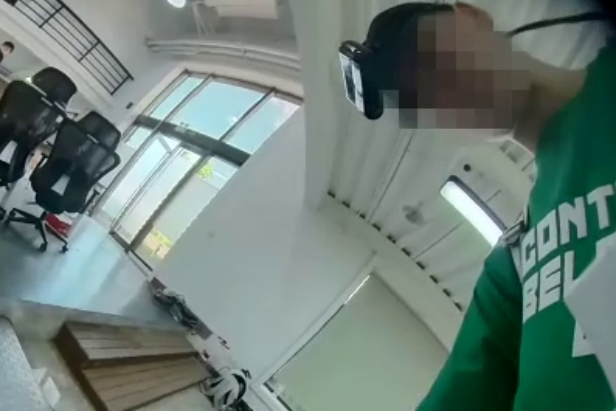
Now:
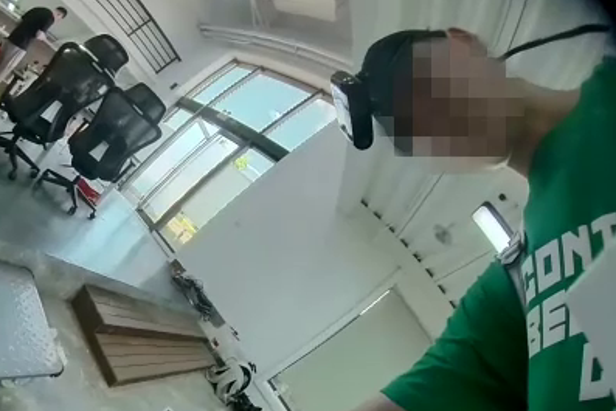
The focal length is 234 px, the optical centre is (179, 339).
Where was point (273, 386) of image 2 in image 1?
[270, 389]
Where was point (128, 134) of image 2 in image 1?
[88, 162]
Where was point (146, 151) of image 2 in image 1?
[110, 175]
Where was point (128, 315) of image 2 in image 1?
[113, 345]
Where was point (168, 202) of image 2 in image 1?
[139, 221]
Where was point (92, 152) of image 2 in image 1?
[54, 187]
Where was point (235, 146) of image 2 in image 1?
[197, 156]
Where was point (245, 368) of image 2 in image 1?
[239, 375]
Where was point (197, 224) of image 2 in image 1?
[172, 237]
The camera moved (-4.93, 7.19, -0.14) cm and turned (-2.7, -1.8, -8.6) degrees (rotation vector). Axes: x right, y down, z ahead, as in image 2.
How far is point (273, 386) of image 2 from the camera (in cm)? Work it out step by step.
Match in image 1: (270, 389)
Lens distortion: small
With the camera's turn undone = (270, 389) rotated by (2.7, 1.8, 8.6) degrees = (270, 392)
Parallax in y = 392 - 386 = 6 px, too small to triangulate
Depth ≈ 310.3 cm
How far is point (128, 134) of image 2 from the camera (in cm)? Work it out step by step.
Match in image 1: (88, 162)
Lens distortion: too large to triangulate
Depth ≈ 141.2 cm
